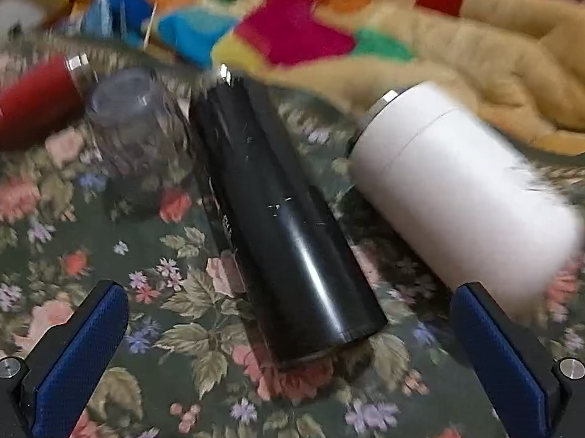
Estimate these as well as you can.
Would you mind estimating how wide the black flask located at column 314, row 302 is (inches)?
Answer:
Roughly 2.1 in.
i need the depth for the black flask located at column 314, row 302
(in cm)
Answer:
Roughly 16.8 cm.
